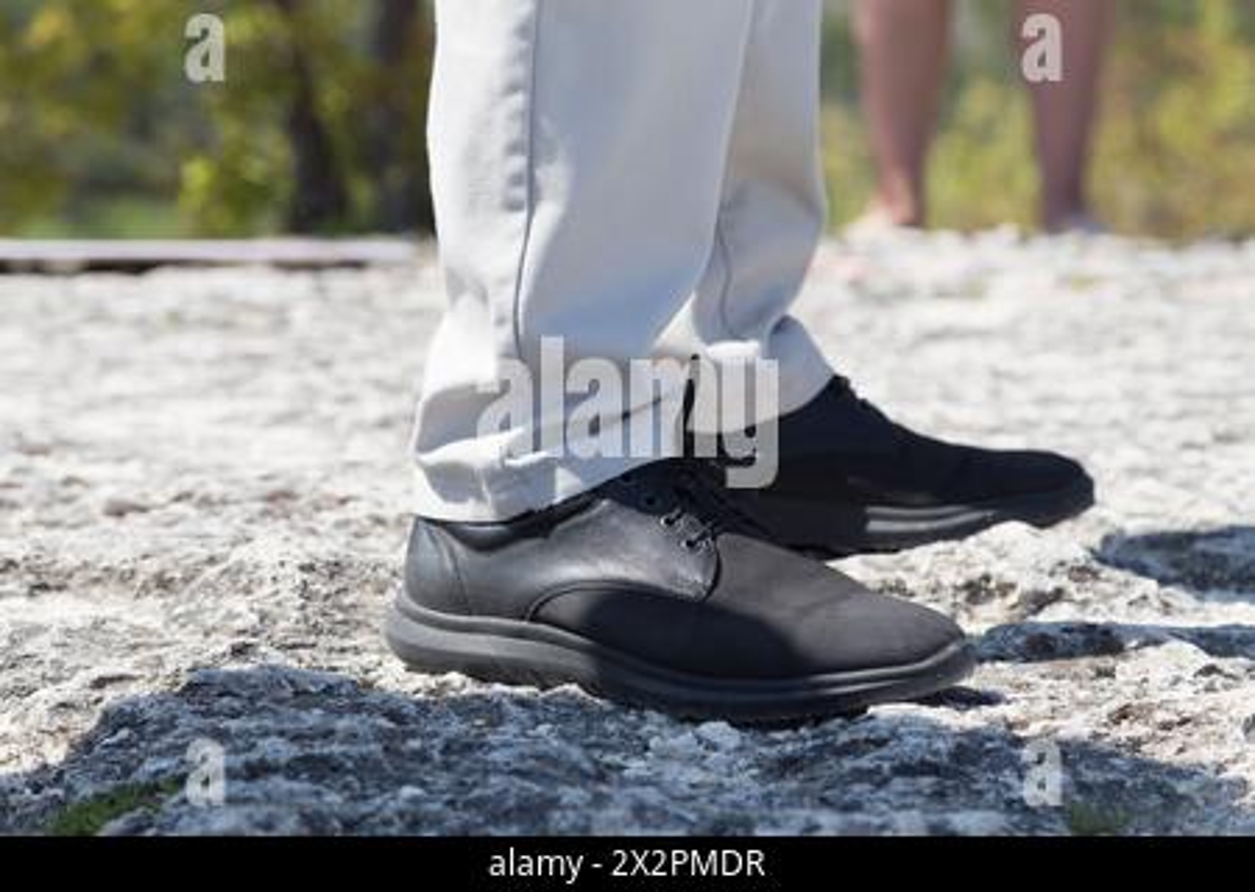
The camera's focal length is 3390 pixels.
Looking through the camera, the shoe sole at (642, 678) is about 1.69 m away.
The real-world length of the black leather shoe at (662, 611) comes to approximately 0.28 m.
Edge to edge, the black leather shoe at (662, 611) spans 0.12 m.
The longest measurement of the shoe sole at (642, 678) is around 0.28 m.
